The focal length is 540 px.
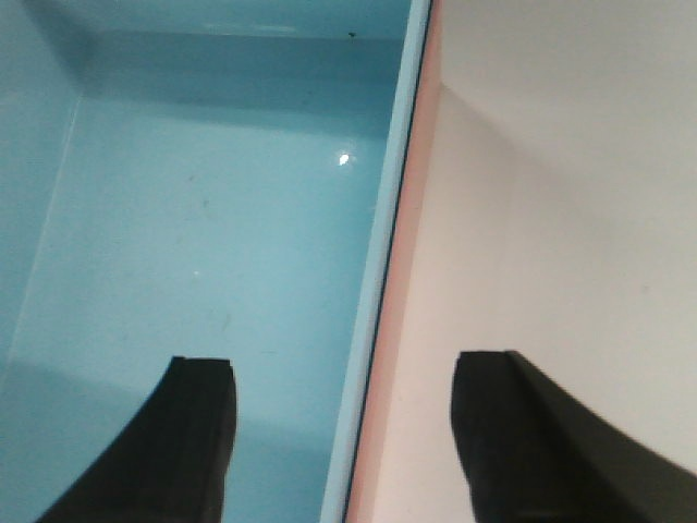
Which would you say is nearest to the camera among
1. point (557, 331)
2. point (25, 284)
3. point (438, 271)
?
point (557, 331)

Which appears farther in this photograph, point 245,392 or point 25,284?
point 25,284

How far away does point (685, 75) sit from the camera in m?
0.29

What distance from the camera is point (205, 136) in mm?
324

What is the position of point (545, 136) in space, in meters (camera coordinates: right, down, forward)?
(0.112, -0.060, 0.303)

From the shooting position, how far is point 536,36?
0.32m

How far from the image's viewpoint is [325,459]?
272 millimetres

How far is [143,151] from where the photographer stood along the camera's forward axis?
13.08 inches

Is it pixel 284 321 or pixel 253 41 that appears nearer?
pixel 284 321

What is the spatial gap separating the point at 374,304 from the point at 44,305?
0.797 ft

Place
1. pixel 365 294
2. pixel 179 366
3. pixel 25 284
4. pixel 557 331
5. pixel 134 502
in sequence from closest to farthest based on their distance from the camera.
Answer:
1. pixel 134 502
2. pixel 179 366
3. pixel 365 294
4. pixel 557 331
5. pixel 25 284

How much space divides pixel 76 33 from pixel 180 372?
0.31 metres

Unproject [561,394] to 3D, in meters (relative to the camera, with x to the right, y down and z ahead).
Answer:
(0.037, 0.026, 0.094)

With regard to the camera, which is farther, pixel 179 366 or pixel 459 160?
pixel 459 160

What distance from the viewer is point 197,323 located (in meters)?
0.30

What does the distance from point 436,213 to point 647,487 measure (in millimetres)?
251

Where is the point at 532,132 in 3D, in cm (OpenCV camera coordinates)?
(10.5, -6.3, 30.6)

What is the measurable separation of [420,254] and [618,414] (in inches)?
5.03

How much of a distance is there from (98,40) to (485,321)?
11.79 inches

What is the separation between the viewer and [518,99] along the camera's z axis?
12.29 inches

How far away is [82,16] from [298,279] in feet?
0.71

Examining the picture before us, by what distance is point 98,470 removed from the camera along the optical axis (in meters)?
0.08

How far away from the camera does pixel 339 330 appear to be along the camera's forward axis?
0.28 m
